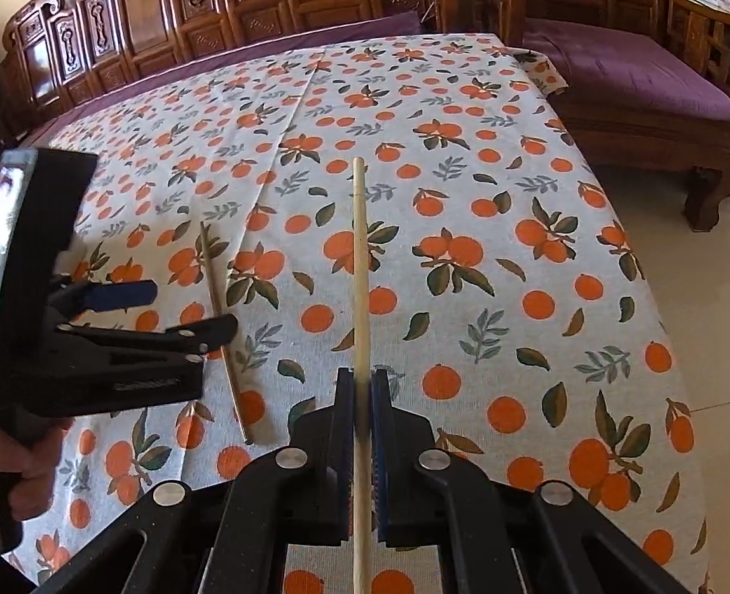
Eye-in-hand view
Question: I'm checking: the point at (x=418, y=344) further than 300 mm from the camera? (yes/no)
Answer: No

Question: I'm checking: the point at (x=186, y=18) further than 700 mm from the camera? (yes/no)
Answer: Yes

Question: I'm checking: the point at (x=416, y=71) further than 300 mm from the camera? (yes/no)
Answer: Yes

Question: I'm checking: the point at (x=666, y=451) further than 400 mm from the camera? (yes/no)
Answer: No

Question: I'm checking: the point at (x=449, y=445) further than 300 mm from the camera? (yes/no)
Answer: No

Question: I'm checking: the point at (x=424, y=333) further than 100 mm from the camera? (yes/no)
Answer: Yes

